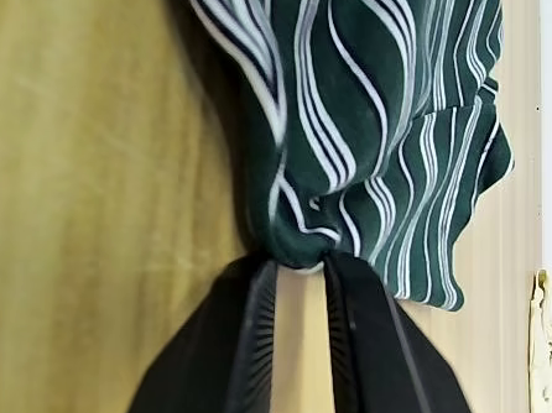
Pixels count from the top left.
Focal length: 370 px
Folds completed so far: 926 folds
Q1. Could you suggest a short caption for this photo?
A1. Gripper meets striped fabric

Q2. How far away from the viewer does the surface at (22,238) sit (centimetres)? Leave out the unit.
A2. 6.8

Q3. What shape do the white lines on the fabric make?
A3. They form wavy, curving stripes.

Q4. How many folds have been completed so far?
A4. 926 folds

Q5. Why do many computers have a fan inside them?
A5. The fan moves air to keep the parts from overheating.

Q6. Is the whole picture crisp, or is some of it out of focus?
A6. Some of it is blurry

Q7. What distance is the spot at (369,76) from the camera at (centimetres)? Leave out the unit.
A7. 11.1

